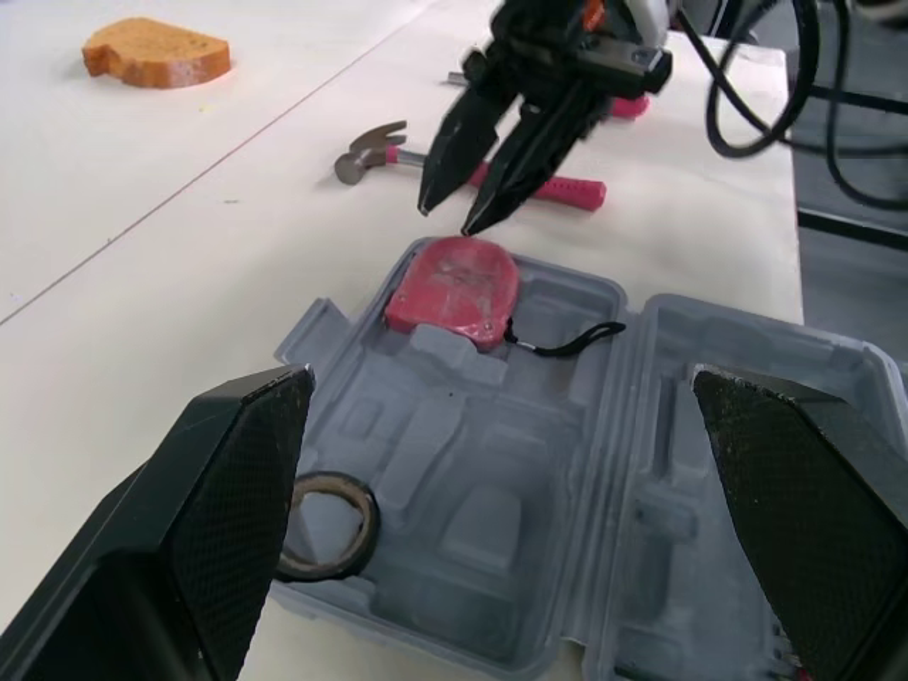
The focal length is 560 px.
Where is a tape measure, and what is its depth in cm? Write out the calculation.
Position in the image: (454, 291)
Edge pixels: (404, 277), (516, 302)
Size in the image = sqrt((516 - 404)^2 + (302 - 277)^2) = 115 px
Real size: about 5.9 cm
Distance from the camera = focal length * real size / size in the image = 560 * 5.9 / 115 = 28.7 cm
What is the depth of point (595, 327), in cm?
27.2
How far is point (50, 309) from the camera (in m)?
0.29
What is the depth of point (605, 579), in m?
0.19
